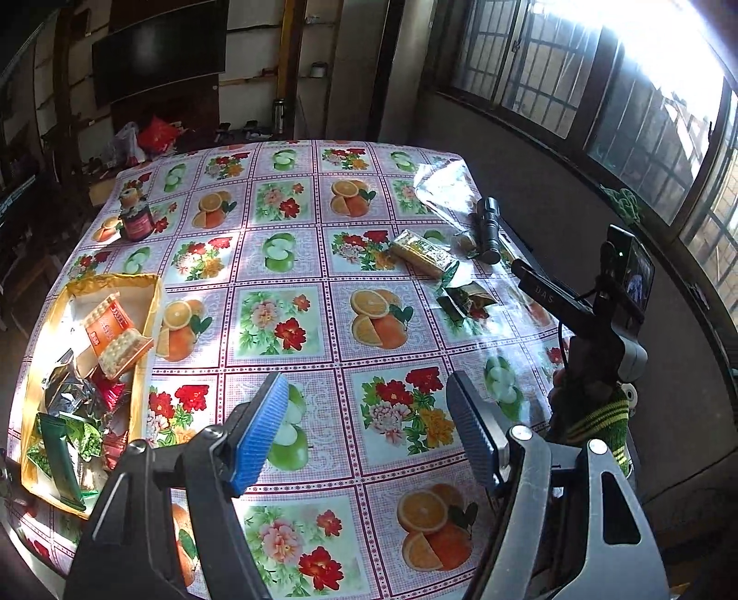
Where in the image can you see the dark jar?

[136, 219]

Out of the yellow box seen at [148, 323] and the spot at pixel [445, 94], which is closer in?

Looking at the yellow box seen at [148, 323] and the spot at pixel [445, 94], what sits nearer the lens is the yellow box seen at [148, 323].

